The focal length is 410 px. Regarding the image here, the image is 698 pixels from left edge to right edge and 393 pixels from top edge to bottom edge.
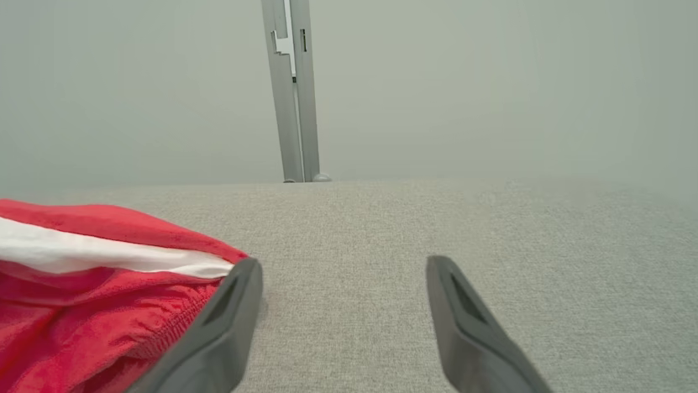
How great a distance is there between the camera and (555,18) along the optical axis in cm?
66.7

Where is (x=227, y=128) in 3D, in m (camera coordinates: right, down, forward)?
(-0.214, -0.118, 0.731)

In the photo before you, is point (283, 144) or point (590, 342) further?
point (283, 144)

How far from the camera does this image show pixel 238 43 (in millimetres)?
682

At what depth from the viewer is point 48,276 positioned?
0.205 meters

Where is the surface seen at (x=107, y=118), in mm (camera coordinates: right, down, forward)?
(-430, -138, 727)

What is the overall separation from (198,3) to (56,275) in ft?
1.883

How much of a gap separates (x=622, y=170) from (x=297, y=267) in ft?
2.271

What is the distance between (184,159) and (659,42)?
0.805 meters

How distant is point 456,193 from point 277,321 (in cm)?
24.4

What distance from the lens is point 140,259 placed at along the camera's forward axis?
22.4 centimetres

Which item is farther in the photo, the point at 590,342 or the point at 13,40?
the point at 13,40

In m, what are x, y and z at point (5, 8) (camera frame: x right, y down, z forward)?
(-0.562, -0.309, 0.661)

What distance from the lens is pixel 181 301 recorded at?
8.76 inches

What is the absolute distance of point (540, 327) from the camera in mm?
261

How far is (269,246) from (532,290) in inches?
7.95

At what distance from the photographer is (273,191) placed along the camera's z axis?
441mm

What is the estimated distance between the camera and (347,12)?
26.36 inches

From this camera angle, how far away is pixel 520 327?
0.261m

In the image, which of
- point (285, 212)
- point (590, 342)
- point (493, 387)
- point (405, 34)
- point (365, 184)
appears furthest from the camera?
point (405, 34)

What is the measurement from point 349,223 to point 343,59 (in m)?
0.405

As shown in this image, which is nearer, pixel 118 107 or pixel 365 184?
pixel 365 184

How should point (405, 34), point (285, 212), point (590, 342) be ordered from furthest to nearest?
point (405, 34) > point (285, 212) > point (590, 342)
